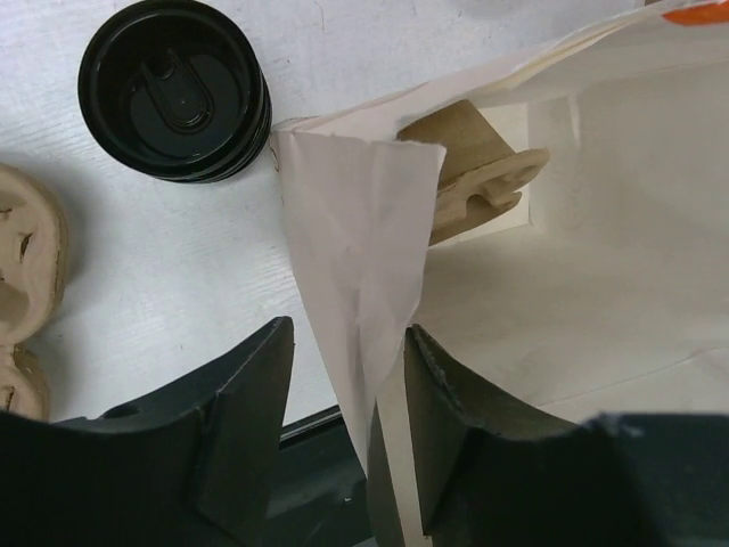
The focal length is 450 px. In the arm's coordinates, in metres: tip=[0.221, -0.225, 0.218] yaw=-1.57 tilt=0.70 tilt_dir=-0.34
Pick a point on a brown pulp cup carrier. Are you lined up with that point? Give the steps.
Brown pulp cup carrier: pixel (34, 236)
Going straight down, the gripper lands at: (287, 241)
Gap right in the picture: about -0.149 m
Gap up in the picture: about 0.015 m
Picture right, in the arm's axes = (cos(yaw), sin(yaw)) = (cos(-1.57), sin(-1.57)) = (0.001, -1.000)
Picture up, in the arm's axes = (-sin(yaw), cos(yaw)) = (1.000, 0.001)
Move = gap right * picture right + gap up * picture up = -0.149 * (0.001, -1.000) + 0.015 * (1.000, 0.001) = (0.015, 0.149) m
Target = tip + move = (0.221, -0.225) + (0.015, 0.149) = (0.236, -0.076) m
Distance to move = sqrt(0.015^2 + 0.149^2) = 0.150 m
Lined up (within 0.02 m)? 0.150 >= 0.02, so no
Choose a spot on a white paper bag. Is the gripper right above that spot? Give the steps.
White paper bag: pixel (627, 210)
Going straight down, the gripper lands at: (287, 241)
Gap right in the picture: about 0.217 m
Gap up in the picture: about 0.027 m
Picture right, in the arm's axes = (cos(yaw), sin(yaw)) = (cos(-1.57), sin(-1.57)) = (0.001, -1.000)
Picture up, in the arm's axes = (-sin(yaw), cos(yaw)) = (1.000, 0.001)
Move = gap right * picture right + gap up * picture up = 0.217 * (0.001, -1.000) + 0.027 * (1.000, 0.001) = (0.027, -0.217) m
Target = tip + move = (0.221, -0.225) + (0.027, -0.217) = (0.248, -0.442) m
Distance to move = sqrt(0.027^2 + (-0.217)^2) = 0.219 m
Lined up (within 0.02 m)? 0.219 >= 0.02, so no
